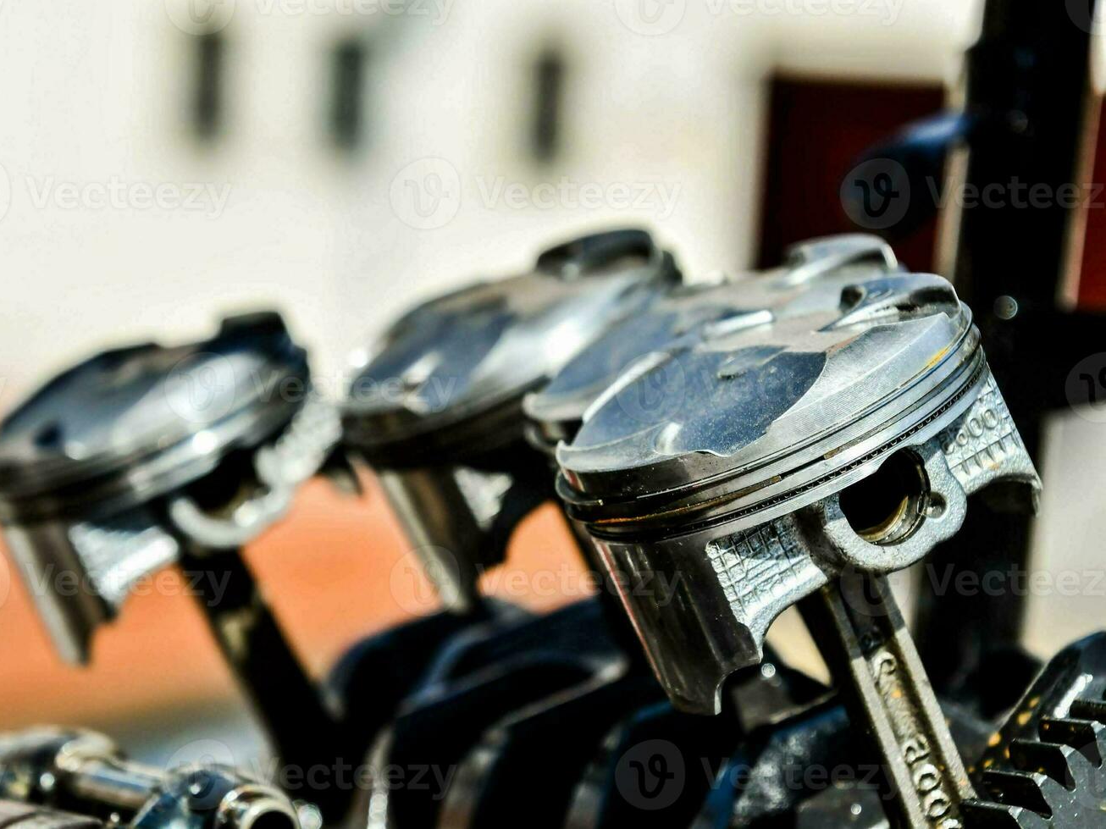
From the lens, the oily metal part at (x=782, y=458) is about thirty-seven centimetres away.
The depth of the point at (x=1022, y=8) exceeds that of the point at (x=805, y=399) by eleven centimetres.
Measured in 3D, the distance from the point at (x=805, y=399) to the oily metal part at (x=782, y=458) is one centimetre.
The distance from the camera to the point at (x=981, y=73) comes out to forty-nine centimetres.
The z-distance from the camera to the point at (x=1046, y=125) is forty-eight centimetres.
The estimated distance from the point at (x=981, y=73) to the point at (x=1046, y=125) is two centimetres.
